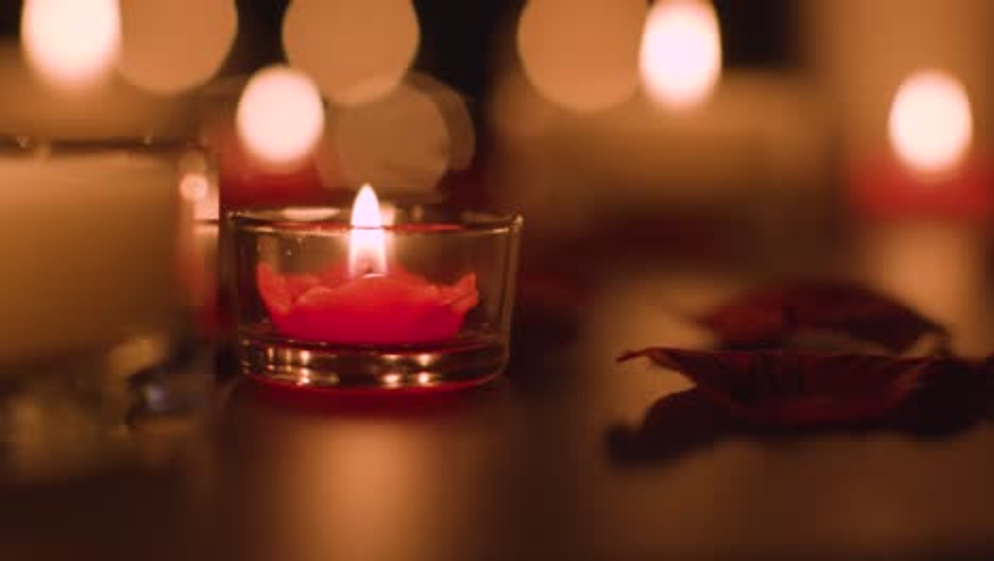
Query: Next: overall length of the clear glass votive holder at [372, 296].
Result: 53 mm
Query: How much distance lies between the glass base at [372, 364] and the lit candle at [366, 294], point to point?
Result: 14 mm
Query: How long is the lit candle at [366, 294], as best you can tell?
Result: 41 mm
Query: What is the distance between the camera and the lit candle at [366, 294]?
Result: 415 mm
